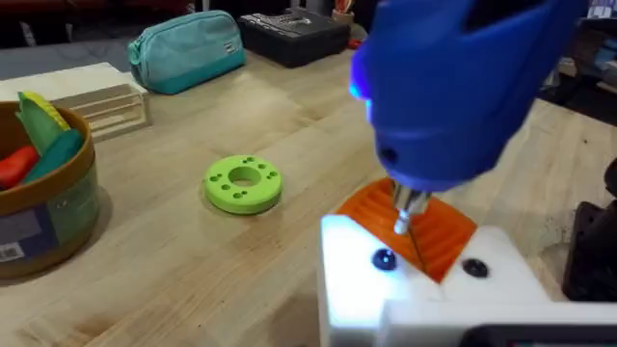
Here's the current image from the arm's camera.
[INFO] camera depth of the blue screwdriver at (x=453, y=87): 10.8 centimeters
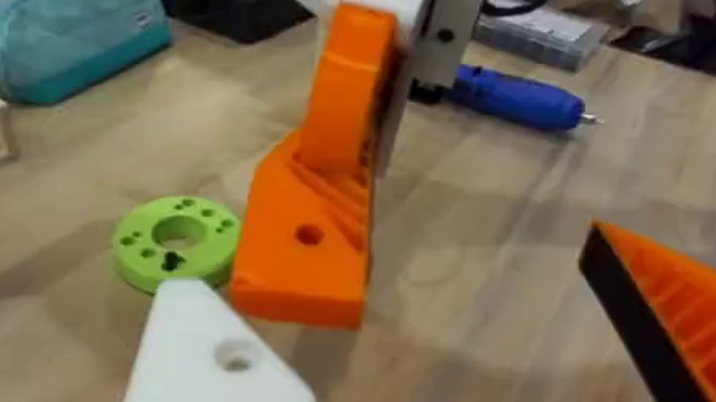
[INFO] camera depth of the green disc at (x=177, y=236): 41.4 centimeters
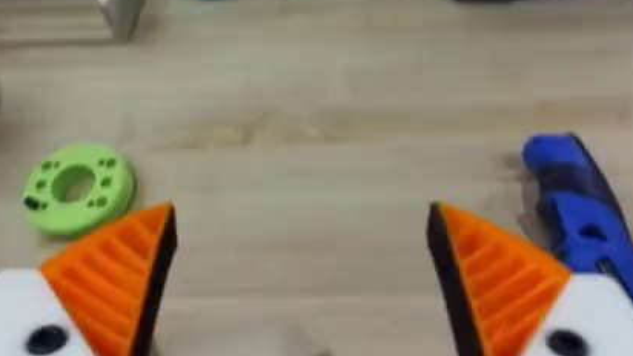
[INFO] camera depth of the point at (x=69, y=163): 46.6 centimeters
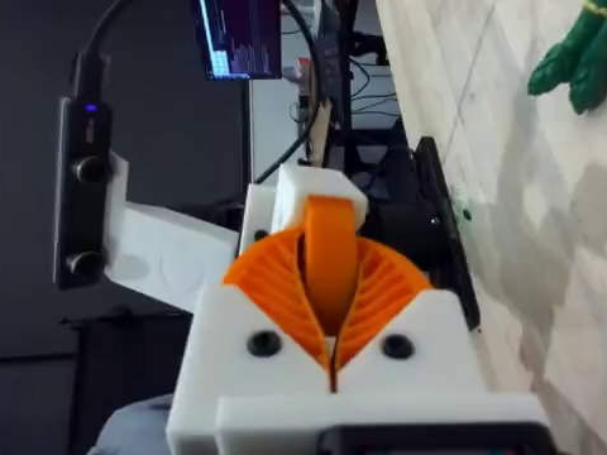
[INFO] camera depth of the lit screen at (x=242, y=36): 209.2 centimeters
